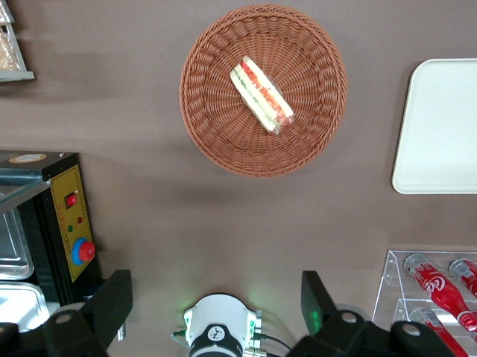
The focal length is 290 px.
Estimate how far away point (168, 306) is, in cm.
76.0
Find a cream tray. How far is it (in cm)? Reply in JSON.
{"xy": [440, 126], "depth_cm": 56.7}
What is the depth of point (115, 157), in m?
0.613
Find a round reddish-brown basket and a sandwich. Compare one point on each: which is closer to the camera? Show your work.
Round reddish-brown basket: at (217, 142), depth ≈ 57.0 cm
Sandwich: at (261, 96), depth ≈ 46.9 cm
Compare the depths: 46.9 < 57.0
Answer: sandwich
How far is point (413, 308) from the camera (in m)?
0.726
